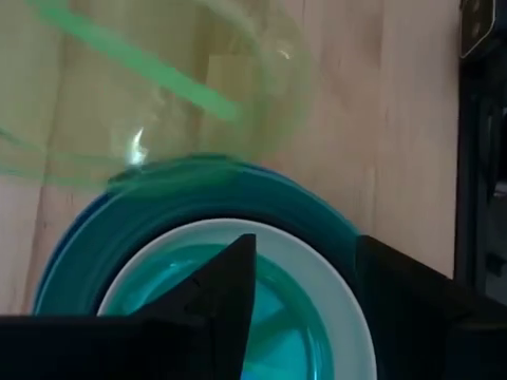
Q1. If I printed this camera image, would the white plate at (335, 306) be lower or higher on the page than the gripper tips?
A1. lower

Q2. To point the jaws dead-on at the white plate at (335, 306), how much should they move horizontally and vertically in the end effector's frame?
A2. right by 0.025 m, then down by 0.085 m

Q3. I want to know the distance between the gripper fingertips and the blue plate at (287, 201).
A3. 0.119 m

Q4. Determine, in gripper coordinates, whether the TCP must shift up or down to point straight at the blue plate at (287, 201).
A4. down

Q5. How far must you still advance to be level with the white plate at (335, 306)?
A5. 0.081 m

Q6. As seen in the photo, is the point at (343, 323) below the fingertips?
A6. yes

